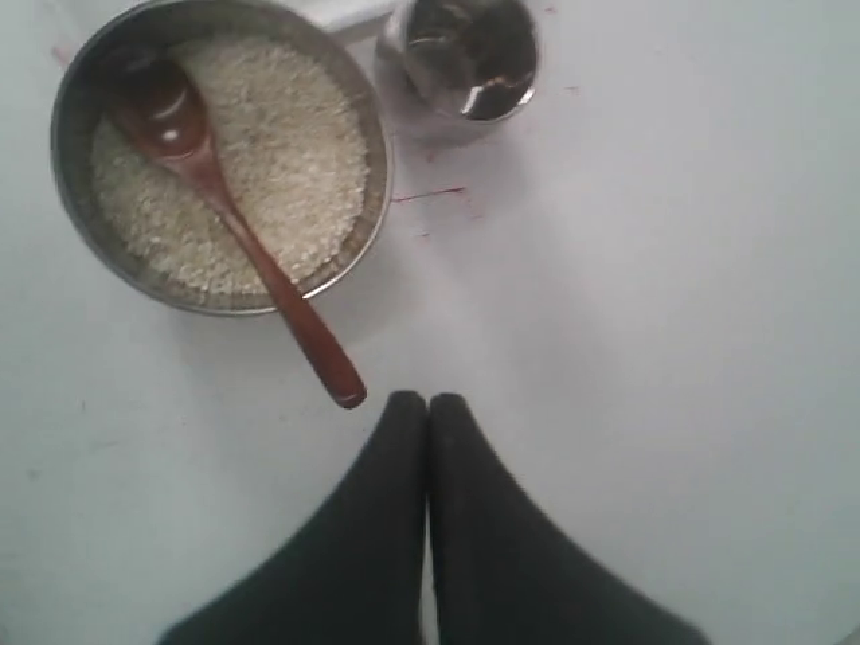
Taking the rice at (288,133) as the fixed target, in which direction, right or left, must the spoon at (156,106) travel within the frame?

right

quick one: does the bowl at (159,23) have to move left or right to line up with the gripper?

right

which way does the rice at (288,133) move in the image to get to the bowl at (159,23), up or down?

up

